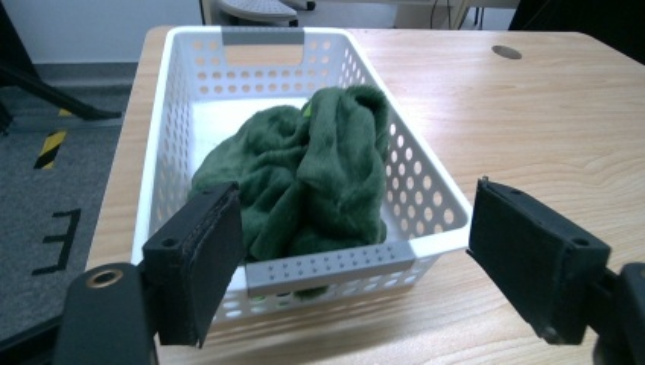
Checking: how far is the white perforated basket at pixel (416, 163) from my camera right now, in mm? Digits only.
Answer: 227
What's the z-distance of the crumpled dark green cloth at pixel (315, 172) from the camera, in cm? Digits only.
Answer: 17.6
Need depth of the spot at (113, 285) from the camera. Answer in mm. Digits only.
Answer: 60
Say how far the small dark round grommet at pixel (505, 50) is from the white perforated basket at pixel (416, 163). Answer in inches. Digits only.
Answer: 17.5
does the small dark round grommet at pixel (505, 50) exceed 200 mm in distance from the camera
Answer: yes
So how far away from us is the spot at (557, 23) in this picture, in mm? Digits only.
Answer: 1098
